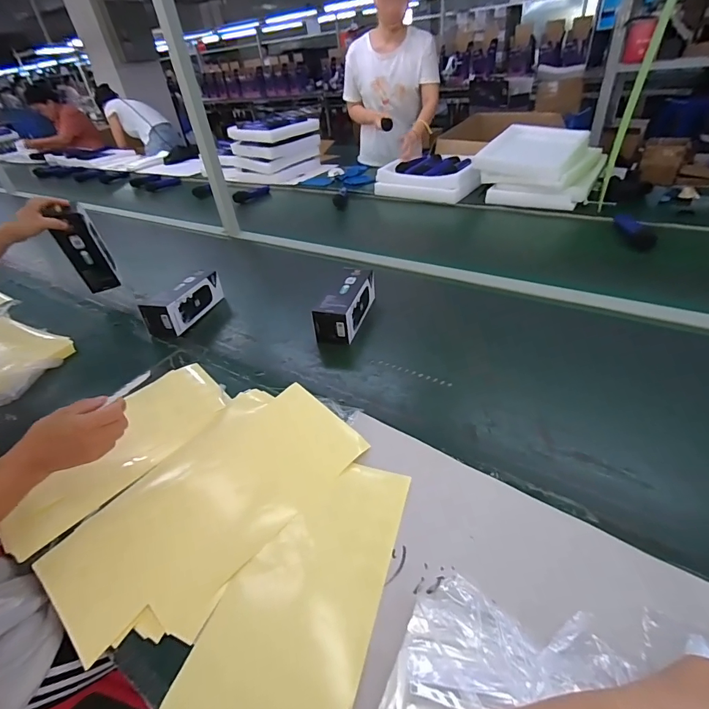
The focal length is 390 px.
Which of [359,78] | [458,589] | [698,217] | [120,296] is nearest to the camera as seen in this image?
[458,589]

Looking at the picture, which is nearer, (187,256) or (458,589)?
(458,589)

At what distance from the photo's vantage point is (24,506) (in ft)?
1.635

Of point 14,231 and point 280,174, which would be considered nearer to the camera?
point 14,231

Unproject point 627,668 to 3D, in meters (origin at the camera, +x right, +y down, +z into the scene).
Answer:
(0.222, 0.255, 0.308)

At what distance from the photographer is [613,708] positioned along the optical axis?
260mm

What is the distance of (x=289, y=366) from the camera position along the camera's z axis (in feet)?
2.454

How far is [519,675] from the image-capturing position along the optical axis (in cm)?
31.3

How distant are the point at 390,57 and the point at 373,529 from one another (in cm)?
202.8

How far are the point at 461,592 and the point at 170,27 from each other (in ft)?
4.850

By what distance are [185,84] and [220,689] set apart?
4.742ft

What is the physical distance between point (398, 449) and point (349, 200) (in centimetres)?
132.7

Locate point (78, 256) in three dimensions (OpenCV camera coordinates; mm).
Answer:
(-668, -236, 944)

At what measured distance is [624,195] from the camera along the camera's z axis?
131.1cm

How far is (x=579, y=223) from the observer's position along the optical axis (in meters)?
1.252

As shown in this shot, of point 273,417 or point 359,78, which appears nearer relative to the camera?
point 273,417

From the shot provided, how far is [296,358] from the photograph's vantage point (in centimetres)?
77.0

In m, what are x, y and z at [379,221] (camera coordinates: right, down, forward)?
(0.106, -0.561, 1.638)

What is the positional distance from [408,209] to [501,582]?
57.20 inches

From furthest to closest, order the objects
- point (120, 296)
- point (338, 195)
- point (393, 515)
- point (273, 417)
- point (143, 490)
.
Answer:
point (338, 195)
point (120, 296)
point (273, 417)
point (143, 490)
point (393, 515)

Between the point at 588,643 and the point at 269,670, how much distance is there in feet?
0.980

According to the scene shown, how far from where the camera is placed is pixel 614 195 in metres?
1.338

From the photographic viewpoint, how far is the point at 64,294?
1092mm
